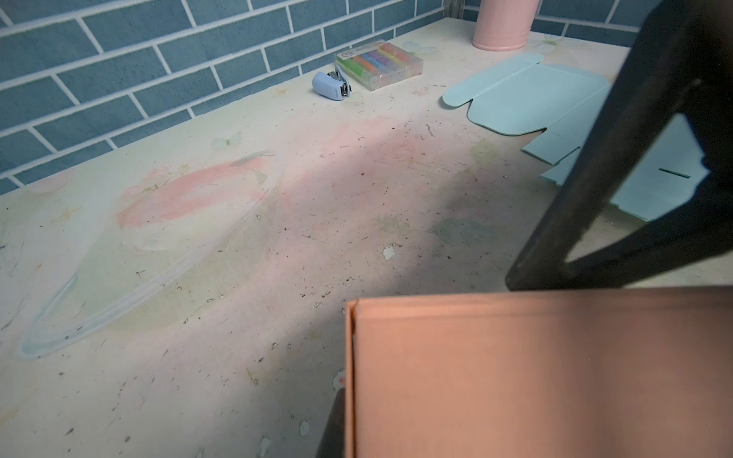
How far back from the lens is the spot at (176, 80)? Depth: 41.1 cm.
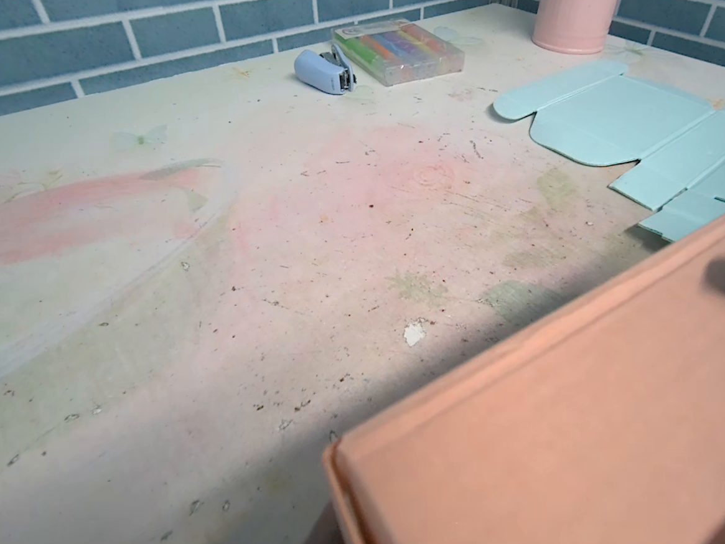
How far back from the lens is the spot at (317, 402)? Depth: 18.8 cm.
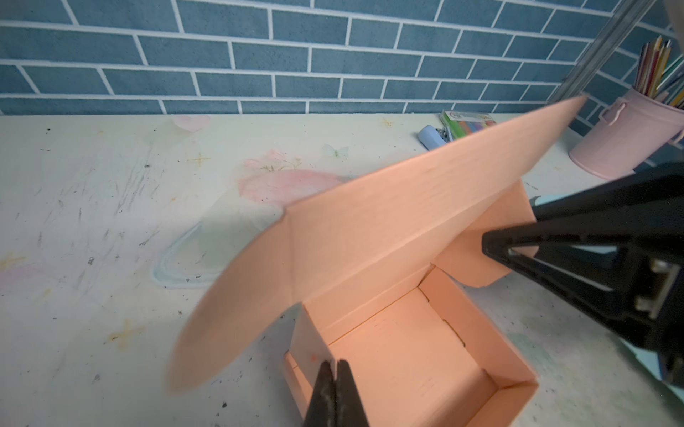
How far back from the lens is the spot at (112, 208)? Depth: 26.8 cm.
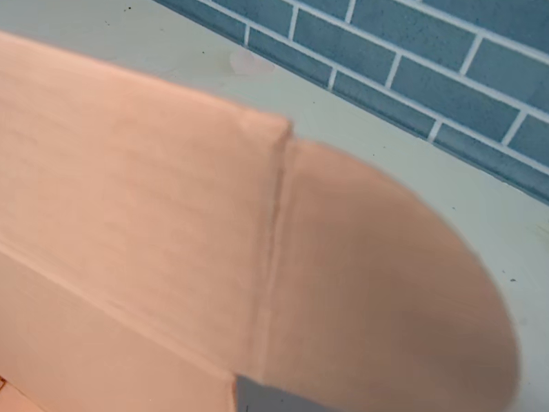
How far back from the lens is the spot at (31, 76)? Depth: 6.8 cm.
